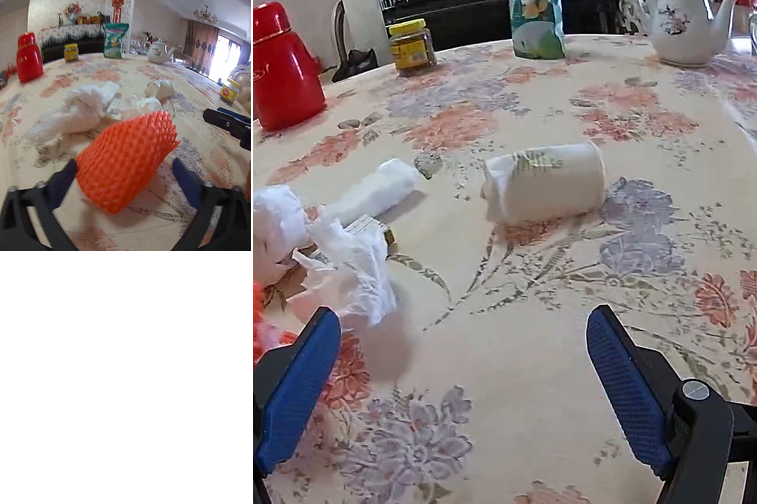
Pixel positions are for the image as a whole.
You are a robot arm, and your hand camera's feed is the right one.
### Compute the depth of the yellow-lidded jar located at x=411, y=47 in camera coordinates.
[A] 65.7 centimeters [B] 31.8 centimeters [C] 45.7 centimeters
A

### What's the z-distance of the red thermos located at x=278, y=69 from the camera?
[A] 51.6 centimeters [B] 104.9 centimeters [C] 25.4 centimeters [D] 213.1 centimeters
A

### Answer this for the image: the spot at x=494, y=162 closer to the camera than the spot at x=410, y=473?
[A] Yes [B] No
B

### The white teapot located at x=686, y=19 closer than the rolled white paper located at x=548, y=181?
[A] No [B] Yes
A

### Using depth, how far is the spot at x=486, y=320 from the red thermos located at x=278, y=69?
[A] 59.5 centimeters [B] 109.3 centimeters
A

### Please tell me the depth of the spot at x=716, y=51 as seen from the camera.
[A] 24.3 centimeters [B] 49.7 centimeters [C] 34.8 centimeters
B

